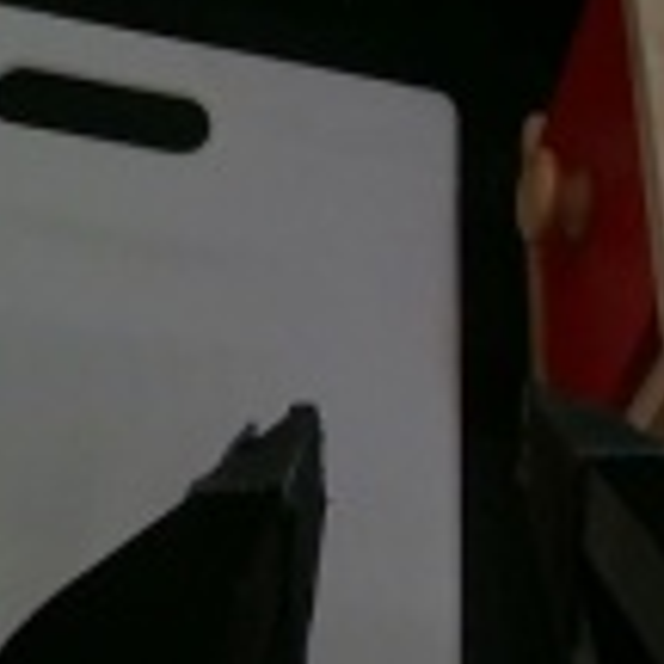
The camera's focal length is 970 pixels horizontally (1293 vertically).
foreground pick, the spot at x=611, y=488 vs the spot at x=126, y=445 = the spot at x=611, y=488
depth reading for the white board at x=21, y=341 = 308 mm
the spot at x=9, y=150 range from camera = 340 mm
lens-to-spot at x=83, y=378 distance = 306 mm
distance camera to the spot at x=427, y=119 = 372 mm
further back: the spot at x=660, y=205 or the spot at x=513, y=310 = the spot at x=513, y=310
